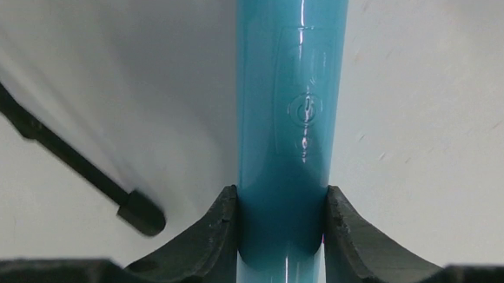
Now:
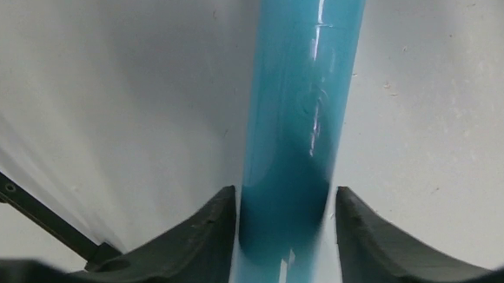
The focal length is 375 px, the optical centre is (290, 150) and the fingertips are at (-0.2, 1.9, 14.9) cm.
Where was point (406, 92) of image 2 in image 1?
[467, 15]
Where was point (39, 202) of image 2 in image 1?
[66, 144]
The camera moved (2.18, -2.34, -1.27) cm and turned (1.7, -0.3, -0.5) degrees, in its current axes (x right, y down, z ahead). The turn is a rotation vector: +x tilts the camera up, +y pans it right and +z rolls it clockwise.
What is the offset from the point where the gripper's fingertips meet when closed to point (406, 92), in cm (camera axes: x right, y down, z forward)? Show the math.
In image 1: (467, 15)
Lens distortion: small
Without the rotation = (467, 15) rotated by (-1.7, 0.3, 0.5) degrees = (469, 29)
Shift in x = 469 - 406 = 63 px
Pixels from centre = 469 - 290 = 179 px
Depth = (focal length · move right - pixels from centre · move ahead) / shift = (375 · 2.18 - 179 · (-1.27)) / 63 = (817.5 - (-227.33)) / 63 = 1044.83 / 63 = 16.6 cm
Right of the camera = (x - centre x) · depth / focal length = (406 - 290) · 16.6 / 375 = 5.1 cm
Down from the camera = (y - centre y) · depth / focal length = (92 - 150) · 16.6 / 375 = -2.6 cm
From the fingertips = (right, down, depth) - fingertips = (5.1, -2.6, 16.6) - (-0.2, 1.9, 14.9) = (5.3, -4.5, 1.7) cm
Between the fingers? no
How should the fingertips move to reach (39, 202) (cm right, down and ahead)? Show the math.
In image 1: (66, 144)
Lens distortion: small
Without the rotation = (66, 144) rotated by (-1.7, 0.3, 0.5) degrees = (69, 153)
Shift in y = 153 - 202 = -49 px
Pixels from centre = 153 - 150 = 3 px
Depth = (focal length · move down - pixels from centre · move ahead) / shift = (375 · (-2.34) - 3 · (-1.27)) / (-49) = (-877.5 - (-3.81)) / (-49) = -873.69 / (-49) = 17.8 cm
Right of the camera = (x - centre x) · depth / focal length = (39 - 290) · 17.8 / 375 = -11.9 cm
Down from the camera = (y - centre y) · depth / focal length = (202 - 150) · 17.8 / 375 = 2.5 cm
From the fingertips = (right, down, depth) - fingertips = (-11.9, 2.5, 17.8) - (-0.2, 1.9, 14.9) = (-11.7, 0.6, 2.9) cm
Between the fingers? no
